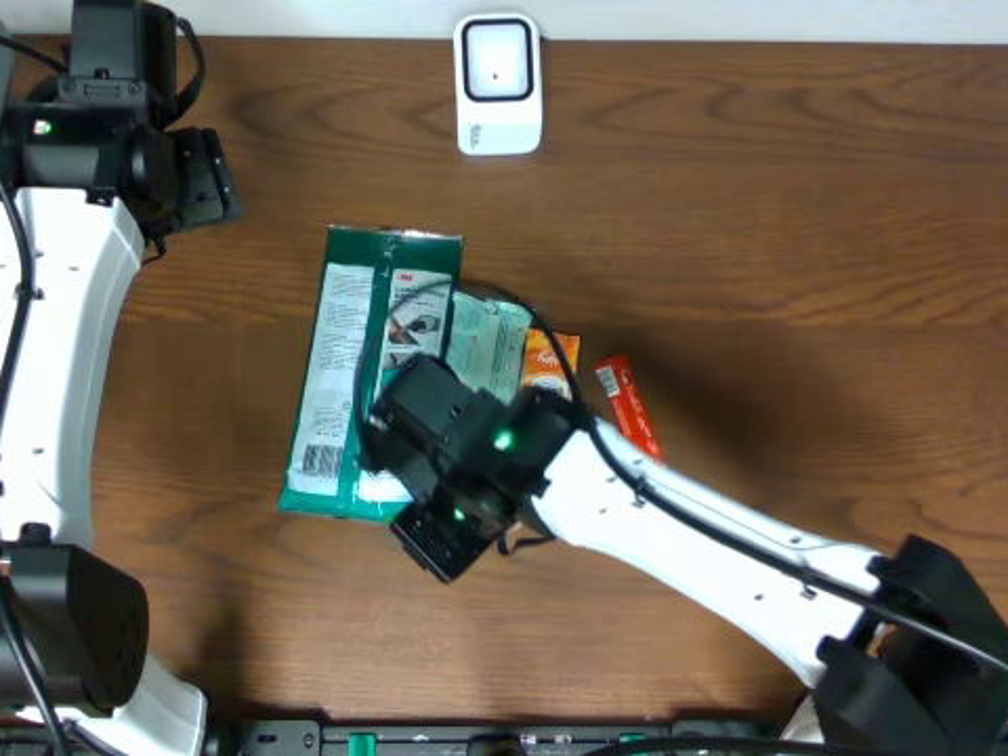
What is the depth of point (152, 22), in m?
0.565
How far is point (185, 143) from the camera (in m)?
0.675
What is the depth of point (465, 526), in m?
0.684
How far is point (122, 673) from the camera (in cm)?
47.7
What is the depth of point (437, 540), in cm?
70.8
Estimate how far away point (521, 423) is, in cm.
56.9
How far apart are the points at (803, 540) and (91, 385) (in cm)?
35.8
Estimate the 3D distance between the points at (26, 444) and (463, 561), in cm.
35.6
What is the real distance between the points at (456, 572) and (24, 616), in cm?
34.6
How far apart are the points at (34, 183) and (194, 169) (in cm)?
20.4
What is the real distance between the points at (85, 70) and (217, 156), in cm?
16.5
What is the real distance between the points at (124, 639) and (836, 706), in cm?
33.7
